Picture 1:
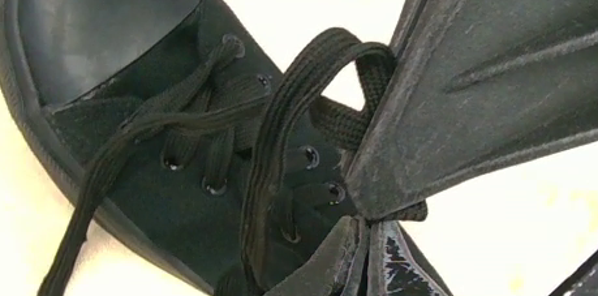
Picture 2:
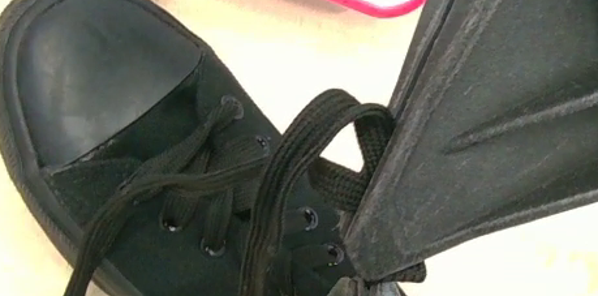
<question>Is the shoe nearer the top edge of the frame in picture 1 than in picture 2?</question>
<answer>yes</answer>
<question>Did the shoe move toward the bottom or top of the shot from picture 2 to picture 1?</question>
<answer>top</answer>
